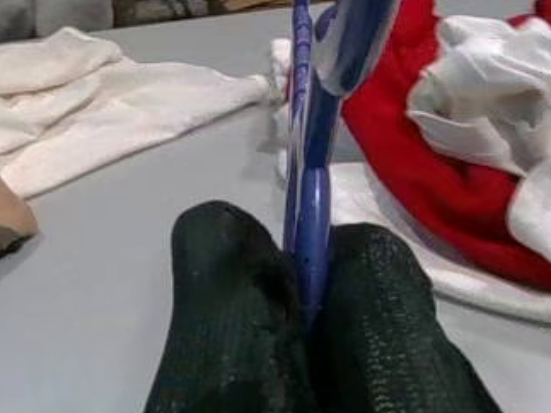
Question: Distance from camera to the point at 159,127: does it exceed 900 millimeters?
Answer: no

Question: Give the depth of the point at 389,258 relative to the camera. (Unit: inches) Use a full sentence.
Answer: The point at 389,258 appears at a camera distance of 3.2 inches.

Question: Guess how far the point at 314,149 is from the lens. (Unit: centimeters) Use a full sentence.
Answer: The camera is separated from the point at 314,149 by 8.7 centimeters.

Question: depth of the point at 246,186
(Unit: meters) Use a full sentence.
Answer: From where the picture was taken, the point at 246,186 is about 0.430 meters away.

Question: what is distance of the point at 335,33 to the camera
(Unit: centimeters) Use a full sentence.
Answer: The z-distance from the camera to the point at 335,33 is 6.6 centimeters.

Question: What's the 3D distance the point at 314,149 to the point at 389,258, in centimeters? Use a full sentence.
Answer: In the real scene, the point at 314,149 and the point at 389,258 are separated by 1.6 centimeters, point to point.

